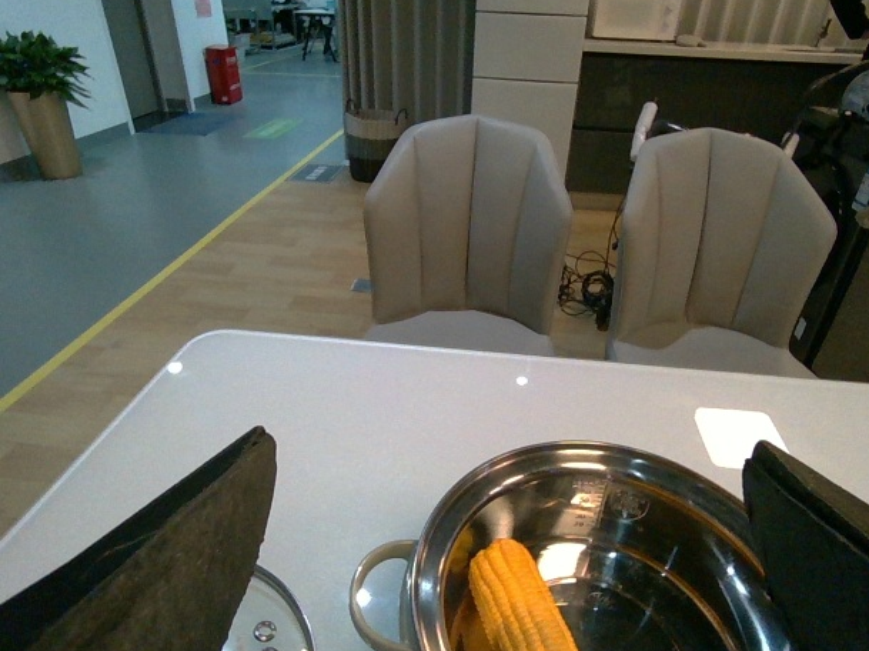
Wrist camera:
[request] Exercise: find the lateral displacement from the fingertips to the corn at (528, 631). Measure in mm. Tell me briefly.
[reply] Estimate: 34 mm to the right.
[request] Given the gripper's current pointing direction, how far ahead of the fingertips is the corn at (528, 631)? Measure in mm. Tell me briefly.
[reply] 120 mm or so.
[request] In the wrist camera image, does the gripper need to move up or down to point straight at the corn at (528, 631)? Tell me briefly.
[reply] It's down.
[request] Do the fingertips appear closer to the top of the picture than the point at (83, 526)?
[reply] Yes.
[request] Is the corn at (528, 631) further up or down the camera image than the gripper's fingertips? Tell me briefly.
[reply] In the camera image, the corn at (528, 631) appears further down.
